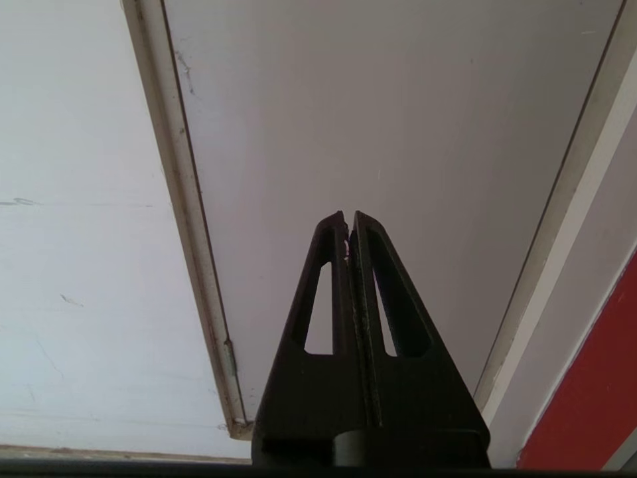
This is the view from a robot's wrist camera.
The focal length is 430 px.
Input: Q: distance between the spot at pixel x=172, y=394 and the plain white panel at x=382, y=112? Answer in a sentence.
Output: The distance separating the spot at pixel x=172, y=394 and the plain white panel at x=382, y=112 is roughly 72.8 centimetres.
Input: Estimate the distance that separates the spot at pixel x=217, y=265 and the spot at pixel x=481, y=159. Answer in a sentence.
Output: From the spot at pixel x=217, y=265 to the spot at pixel x=481, y=159 it is 43.4 centimetres.
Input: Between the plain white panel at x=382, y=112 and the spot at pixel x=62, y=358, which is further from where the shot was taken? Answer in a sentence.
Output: Of the spot at pixel x=62, y=358 and the plain white panel at x=382, y=112, the one with the larger depth is the spot at pixel x=62, y=358.
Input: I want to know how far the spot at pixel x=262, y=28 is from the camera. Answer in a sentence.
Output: The camera sees the spot at pixel x=262, y=28 at a depth of 49.6 centimetres.
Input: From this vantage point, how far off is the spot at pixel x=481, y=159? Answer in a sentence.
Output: The distance between the lens and the spot at pixel x=481, y=159 is 57.9 centimetres.
